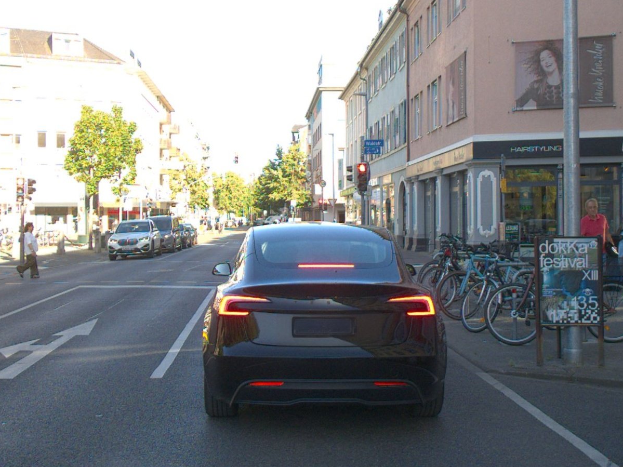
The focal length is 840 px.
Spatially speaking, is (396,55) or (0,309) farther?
(396,55)

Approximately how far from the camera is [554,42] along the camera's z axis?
26682 mm

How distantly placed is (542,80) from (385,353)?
23.0 m

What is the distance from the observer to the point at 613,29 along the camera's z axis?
26144 mm

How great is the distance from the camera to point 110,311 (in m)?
13.9

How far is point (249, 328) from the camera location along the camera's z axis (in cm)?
575

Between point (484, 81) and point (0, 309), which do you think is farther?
point (484, 81)

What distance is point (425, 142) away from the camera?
35915 mm

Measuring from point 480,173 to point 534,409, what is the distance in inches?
835

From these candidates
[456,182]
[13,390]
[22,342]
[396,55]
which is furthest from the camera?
[396,55]

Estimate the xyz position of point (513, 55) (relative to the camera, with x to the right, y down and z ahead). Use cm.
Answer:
(651, -546, 2706)

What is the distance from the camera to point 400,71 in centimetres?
4213

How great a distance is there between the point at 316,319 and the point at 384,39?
41581mm

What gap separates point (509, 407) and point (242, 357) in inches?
93.8

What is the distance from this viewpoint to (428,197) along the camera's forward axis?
37474 millimetres

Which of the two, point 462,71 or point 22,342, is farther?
point 462,71

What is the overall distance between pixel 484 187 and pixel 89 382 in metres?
21.1

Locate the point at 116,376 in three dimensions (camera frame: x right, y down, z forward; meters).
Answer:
(-1.92, 1.33, 8.23)

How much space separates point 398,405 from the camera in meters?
6.64

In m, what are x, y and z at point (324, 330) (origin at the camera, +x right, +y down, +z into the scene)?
(0.09, 0.63, 5.70)

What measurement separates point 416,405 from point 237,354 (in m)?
1.53

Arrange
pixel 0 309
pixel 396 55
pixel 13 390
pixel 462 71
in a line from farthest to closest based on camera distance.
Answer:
1. pixel 396 55
2. pixel 462 71
3. pixel 0 309
4. pixel 13 390

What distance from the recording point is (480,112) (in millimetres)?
27416
